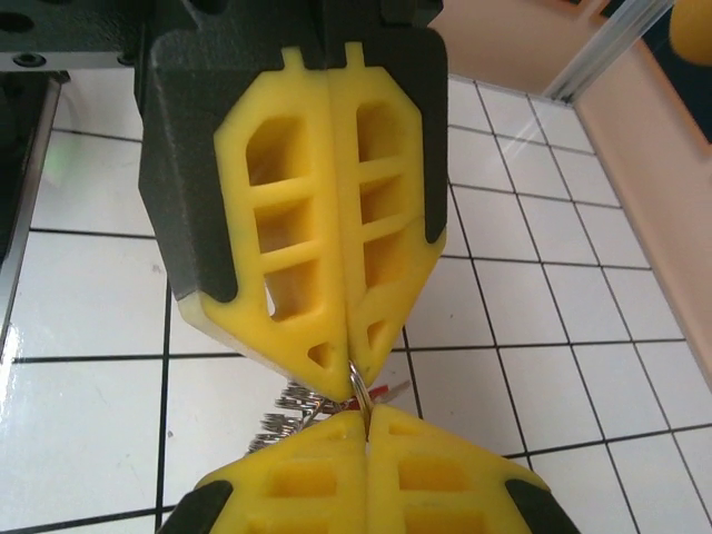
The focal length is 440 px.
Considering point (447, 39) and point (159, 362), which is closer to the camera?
point (159, 362)

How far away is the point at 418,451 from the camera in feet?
0.234

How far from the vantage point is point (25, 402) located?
275 millimetres

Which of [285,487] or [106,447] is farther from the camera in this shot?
[106,447]

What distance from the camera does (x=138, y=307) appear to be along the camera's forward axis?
32.7cm

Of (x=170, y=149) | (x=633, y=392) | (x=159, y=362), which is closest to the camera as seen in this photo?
(x=170, y=149)

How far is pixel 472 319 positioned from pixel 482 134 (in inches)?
11.25

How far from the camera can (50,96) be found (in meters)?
0.380

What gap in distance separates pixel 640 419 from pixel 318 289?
1.673ft

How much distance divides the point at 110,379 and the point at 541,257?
0.455 meters

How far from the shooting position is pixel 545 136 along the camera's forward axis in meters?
0.649

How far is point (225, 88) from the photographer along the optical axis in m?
0.063

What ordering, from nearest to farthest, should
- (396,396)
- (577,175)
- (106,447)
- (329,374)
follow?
(329,374), (106,447), (396,396), (577,175)

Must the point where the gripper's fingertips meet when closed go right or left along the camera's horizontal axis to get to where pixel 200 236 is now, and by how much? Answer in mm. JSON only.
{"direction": "left", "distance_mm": 25}

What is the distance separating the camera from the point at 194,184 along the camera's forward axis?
63 millimetres

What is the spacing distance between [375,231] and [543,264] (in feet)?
1.592

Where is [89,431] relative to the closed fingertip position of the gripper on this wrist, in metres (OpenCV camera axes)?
(-0.174, 0.068, 0.187)

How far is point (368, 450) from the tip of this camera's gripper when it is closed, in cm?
2.2

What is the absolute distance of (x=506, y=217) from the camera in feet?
1.740

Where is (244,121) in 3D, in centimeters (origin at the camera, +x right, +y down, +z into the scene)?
(-1.6, -2.2, 6.5)

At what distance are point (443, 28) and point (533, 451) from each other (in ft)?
1.877

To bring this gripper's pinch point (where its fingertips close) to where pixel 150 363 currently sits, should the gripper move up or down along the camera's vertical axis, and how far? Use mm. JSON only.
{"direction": "down", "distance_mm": 31}

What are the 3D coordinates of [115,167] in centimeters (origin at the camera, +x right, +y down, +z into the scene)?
(-20.5, -8.9, 37.2)

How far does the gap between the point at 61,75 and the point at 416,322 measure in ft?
1.236

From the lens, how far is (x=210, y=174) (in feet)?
0.210

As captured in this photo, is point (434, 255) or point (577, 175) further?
point (577, 175)

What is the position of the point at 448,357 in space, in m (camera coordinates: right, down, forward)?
(0.086, 0.080, 0.407)
